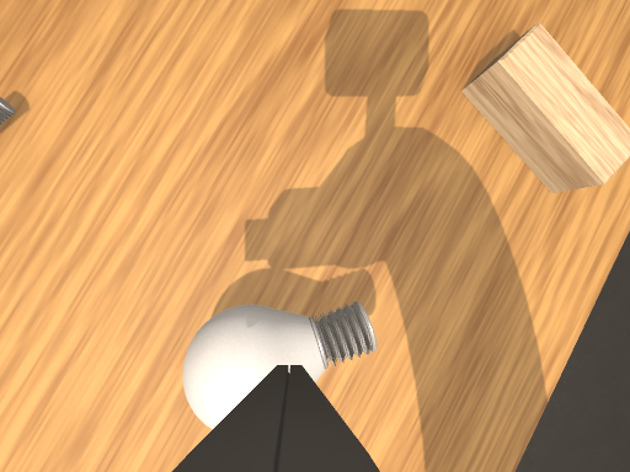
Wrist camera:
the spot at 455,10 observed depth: 20.6 centimetres
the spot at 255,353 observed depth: 13.5 centimetres
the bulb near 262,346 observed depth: 13.8 centimetres
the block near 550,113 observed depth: 17.1 centimetres
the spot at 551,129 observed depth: 17.5 centimetres
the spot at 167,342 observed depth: 18.2 centimetres
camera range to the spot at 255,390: 9.8 centimetres
